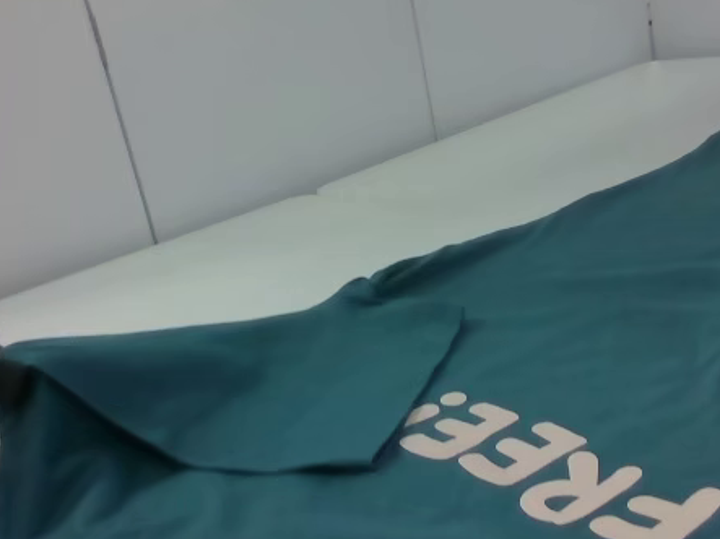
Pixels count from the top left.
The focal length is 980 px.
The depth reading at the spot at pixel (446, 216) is 86.8 centimeters.
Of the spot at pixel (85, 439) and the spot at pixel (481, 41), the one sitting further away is the spot at pixel (481, 41).
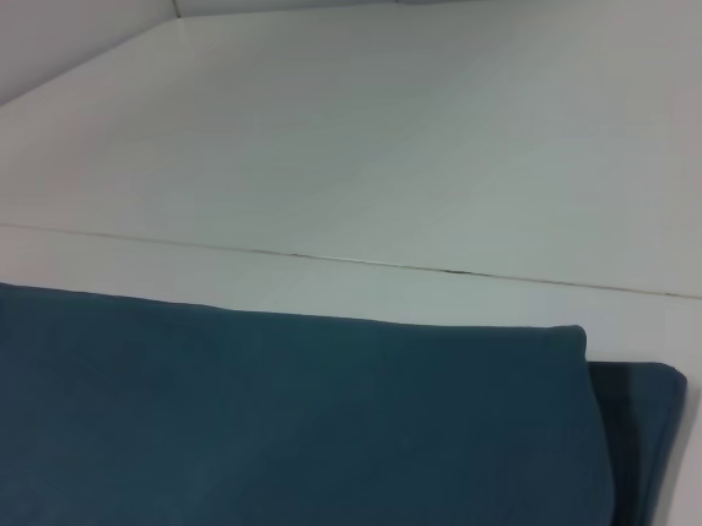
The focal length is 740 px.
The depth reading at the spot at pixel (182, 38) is 109.0 centimeters.
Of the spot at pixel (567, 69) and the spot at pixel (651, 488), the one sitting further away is the spot at pixel (567, 69).
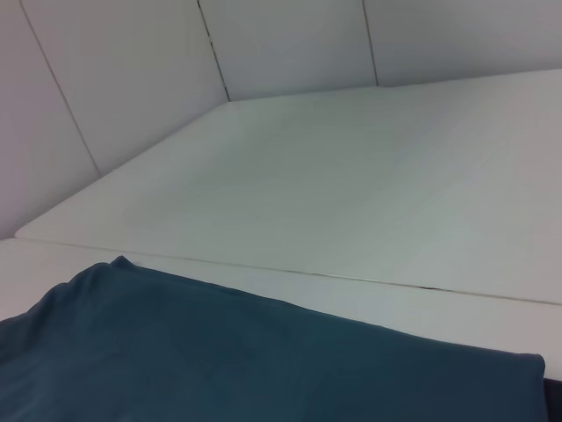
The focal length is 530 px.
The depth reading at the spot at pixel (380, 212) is 61.0 centimeters.
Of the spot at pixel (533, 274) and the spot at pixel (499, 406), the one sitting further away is the spot at pixel (533, 274).
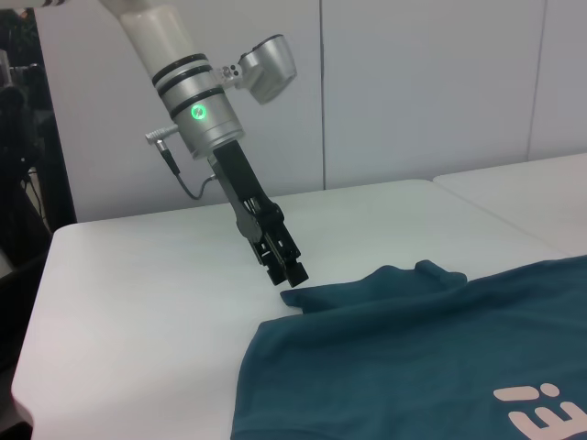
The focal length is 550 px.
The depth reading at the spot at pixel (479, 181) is 92.3 centimeters.
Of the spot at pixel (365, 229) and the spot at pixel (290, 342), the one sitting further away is the spot at pixel (365, 229).
